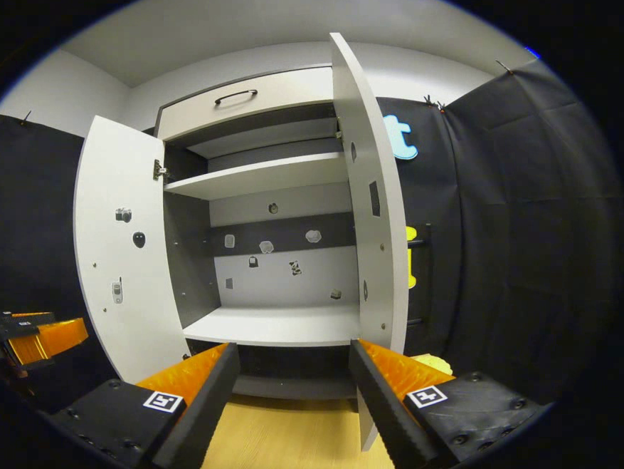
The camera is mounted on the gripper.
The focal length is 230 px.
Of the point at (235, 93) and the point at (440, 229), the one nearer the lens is the point at (235, 93).
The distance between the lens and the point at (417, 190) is 60 cm.
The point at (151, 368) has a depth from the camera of 25 cm.
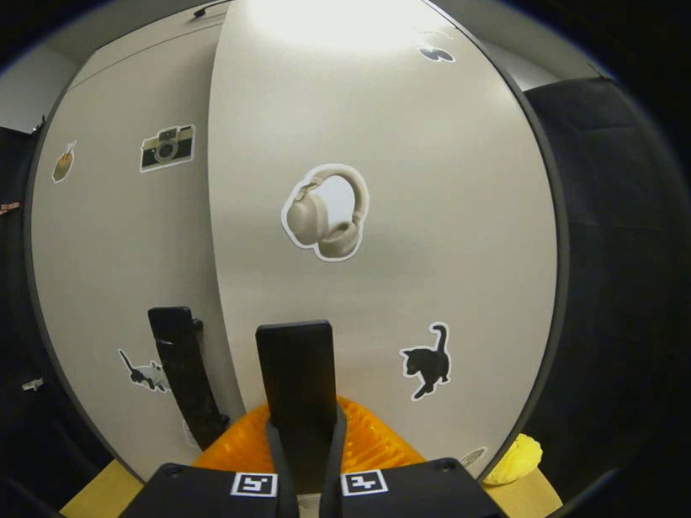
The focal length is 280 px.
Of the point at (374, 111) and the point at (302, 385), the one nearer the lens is the point at (302, 385).
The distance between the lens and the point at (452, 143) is 14 cm.
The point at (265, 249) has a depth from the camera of 13 cm.
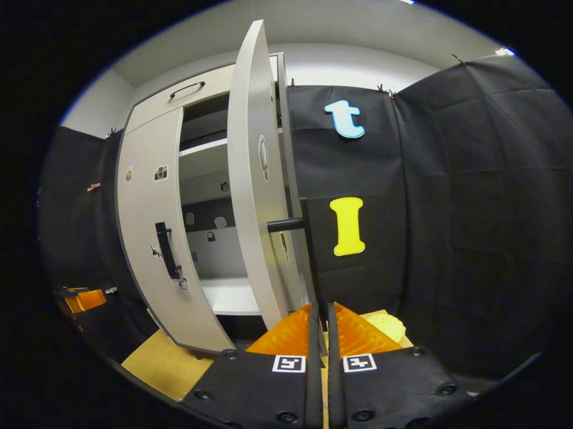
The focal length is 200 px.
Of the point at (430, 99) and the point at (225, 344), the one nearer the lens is the point at (225, 344).
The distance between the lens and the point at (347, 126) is 54 cm.
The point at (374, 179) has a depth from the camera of 54 cm.
